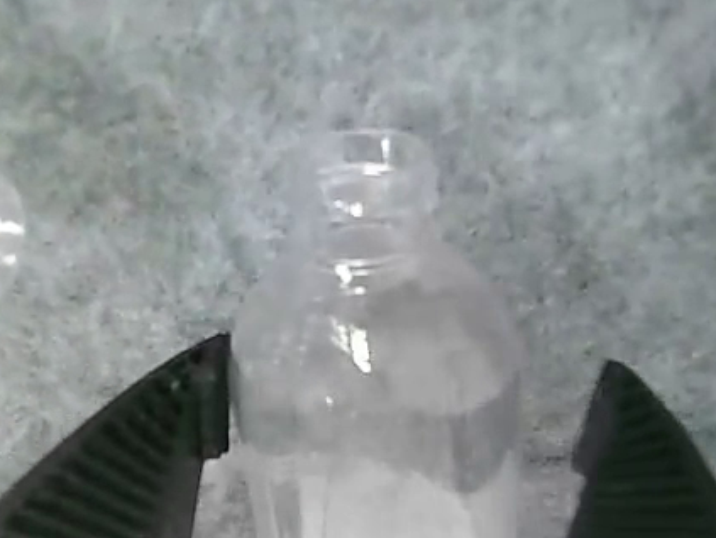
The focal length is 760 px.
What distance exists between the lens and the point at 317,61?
0.11m

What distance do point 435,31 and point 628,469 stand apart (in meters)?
0.07

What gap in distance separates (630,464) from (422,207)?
0.153ft

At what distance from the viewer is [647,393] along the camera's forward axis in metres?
0.12

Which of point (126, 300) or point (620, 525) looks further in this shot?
point (126, 300)

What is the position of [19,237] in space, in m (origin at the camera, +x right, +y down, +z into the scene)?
(-0.057, -0.005, 0.127)

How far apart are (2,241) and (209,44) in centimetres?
5.1

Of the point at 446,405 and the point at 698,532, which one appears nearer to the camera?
the point at 698,532

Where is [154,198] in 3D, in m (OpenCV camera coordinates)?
(-0.033, -0.011, 0.122)

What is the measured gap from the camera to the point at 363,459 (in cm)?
12.8

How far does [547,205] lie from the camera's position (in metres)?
0.12

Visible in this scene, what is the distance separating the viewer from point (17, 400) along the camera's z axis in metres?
0.14

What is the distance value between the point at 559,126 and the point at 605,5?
0.70 inches

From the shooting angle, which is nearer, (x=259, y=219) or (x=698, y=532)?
(x=698, y=532)

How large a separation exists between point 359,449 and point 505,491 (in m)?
0.03

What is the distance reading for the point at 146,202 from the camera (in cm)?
12.3

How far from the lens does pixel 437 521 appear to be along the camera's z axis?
13.5 centimetres

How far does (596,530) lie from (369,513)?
50mm

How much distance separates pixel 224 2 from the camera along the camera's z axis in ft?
0.35

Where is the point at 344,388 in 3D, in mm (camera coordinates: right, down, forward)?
(-2, 19, 122)

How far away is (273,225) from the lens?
0.12 metres
